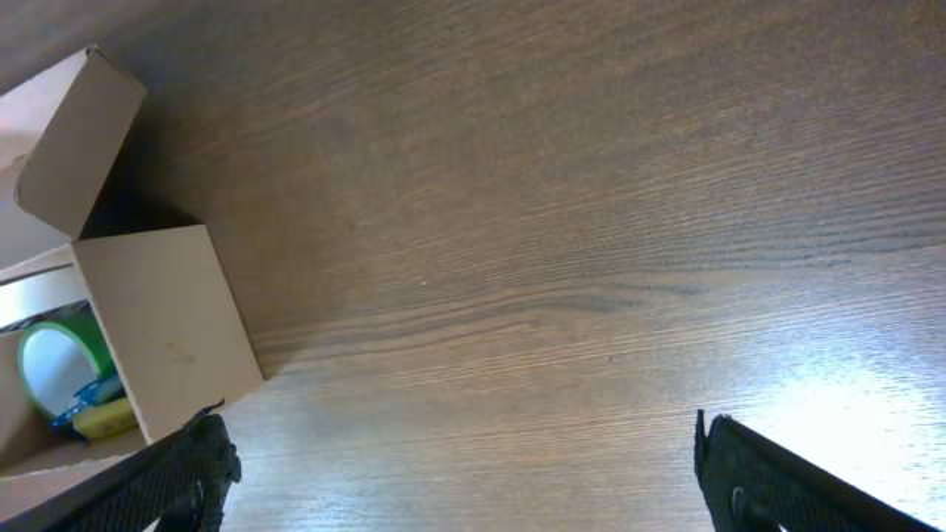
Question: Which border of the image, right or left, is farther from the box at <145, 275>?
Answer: Right.

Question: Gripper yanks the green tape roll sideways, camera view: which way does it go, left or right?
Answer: Right.

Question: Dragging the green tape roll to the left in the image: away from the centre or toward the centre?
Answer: Away from the centre.

